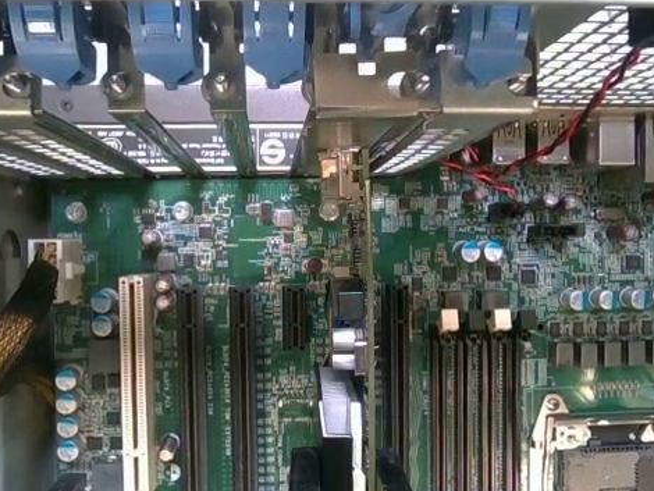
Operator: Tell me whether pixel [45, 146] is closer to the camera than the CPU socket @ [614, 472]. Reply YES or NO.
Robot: YES.
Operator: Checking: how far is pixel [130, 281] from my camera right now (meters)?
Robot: The depth is 0.202 meters.
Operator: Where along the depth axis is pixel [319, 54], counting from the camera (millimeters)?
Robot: 110 millimeters, roughly.
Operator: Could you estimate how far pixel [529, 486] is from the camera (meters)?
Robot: That's 0.229 meters.
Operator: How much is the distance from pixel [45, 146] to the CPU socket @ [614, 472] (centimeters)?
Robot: 24.8 centimeters
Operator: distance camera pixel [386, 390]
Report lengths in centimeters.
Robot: Depth: 22.2 centimeters.
